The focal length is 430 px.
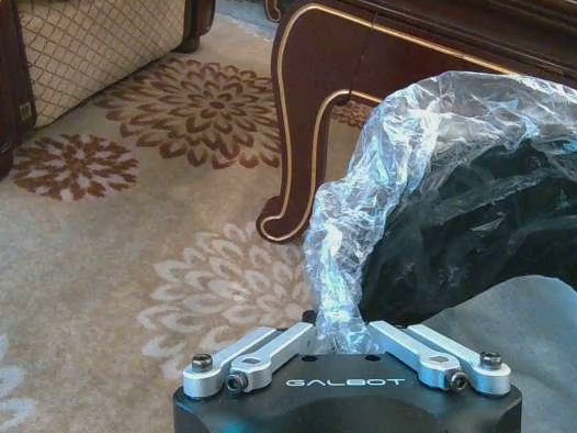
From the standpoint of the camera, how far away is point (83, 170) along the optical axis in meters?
0.863

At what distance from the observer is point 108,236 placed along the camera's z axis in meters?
0.747

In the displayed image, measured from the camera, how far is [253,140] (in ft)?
3.593

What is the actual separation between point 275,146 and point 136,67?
16.38 inches

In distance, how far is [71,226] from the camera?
0.747 m

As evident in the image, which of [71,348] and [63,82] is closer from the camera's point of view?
[71,348]

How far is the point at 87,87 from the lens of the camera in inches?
37.42

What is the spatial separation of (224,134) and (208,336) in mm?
582

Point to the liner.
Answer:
[439, 158]

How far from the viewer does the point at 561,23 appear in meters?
0.483

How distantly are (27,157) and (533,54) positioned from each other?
874 mm

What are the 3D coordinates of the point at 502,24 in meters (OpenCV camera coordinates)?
(0.259, -0.231, 0.510)

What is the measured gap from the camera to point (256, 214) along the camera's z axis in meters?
0.875

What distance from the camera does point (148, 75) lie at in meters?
1.234

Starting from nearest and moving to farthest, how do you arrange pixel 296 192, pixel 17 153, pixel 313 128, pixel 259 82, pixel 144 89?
pixel 313 128, pixel 296 192, pixel 17 153, pixel 144 89, pixel 259 82

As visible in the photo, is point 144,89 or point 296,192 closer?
point 296,192

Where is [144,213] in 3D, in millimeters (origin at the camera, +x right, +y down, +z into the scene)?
(-261, -4, 809)

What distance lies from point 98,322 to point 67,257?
0.453 ft
